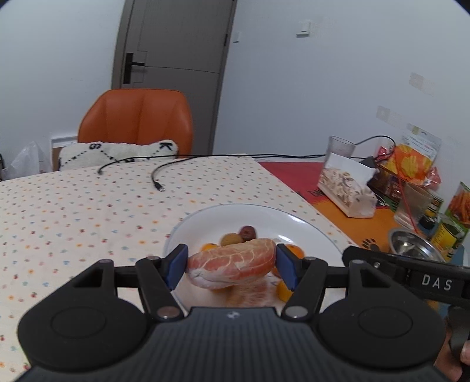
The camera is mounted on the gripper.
Input: Seen from the camera, does the snack bag at (415, 155) appear closer or farther than the white plate at (206, 226)?
Output: farther
Input: The snack bag at (415, 155) is fixed. To meet it, should the peeled pink pomelo segment go farther from the camera or closer to the camera? Reply with one of those two words.
Output: farther
Input: Compared with the peeled pink pomelo segment, is the snack bag at (415, 155) further right or left in the photo?
Output: right
Input: Judging by the photo, is the snack bag at (415, 155) more to the left or more to the right than the white plate at (206, 226)?
Output: right
